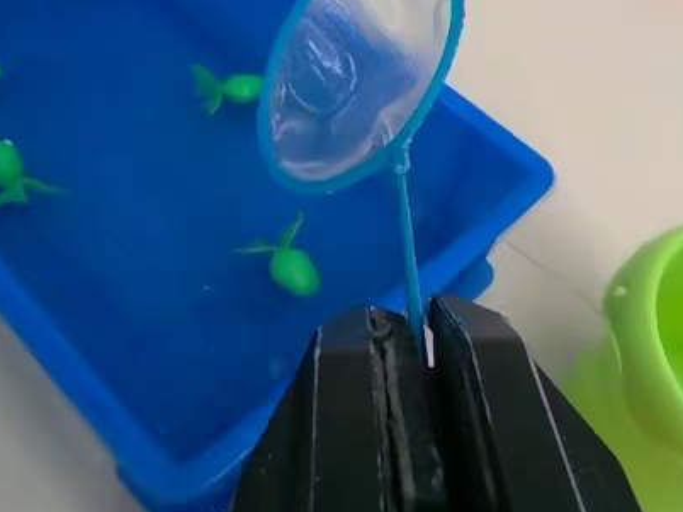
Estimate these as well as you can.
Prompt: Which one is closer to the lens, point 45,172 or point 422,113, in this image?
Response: point 422,113

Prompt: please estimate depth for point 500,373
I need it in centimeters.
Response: 6.8

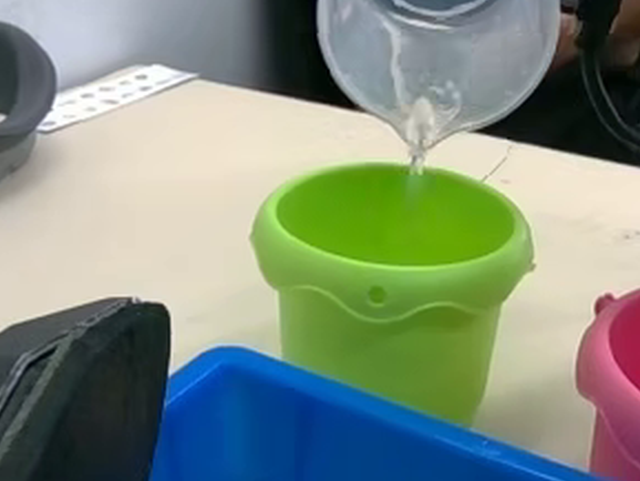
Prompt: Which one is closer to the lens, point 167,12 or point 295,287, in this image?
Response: point 295,287

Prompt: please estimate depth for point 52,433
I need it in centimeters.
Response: 6.9

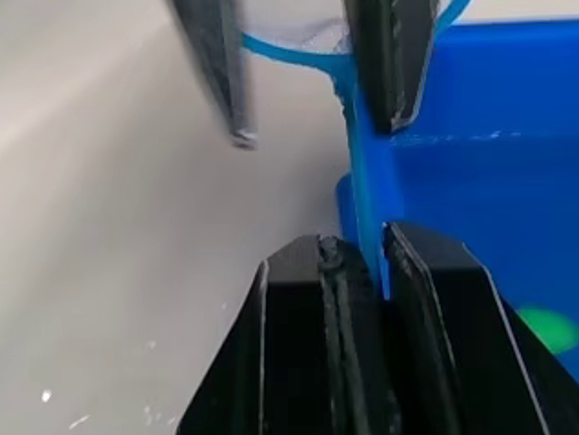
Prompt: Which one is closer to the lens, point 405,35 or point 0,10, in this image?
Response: point 405,35

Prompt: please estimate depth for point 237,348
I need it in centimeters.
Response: 7.0

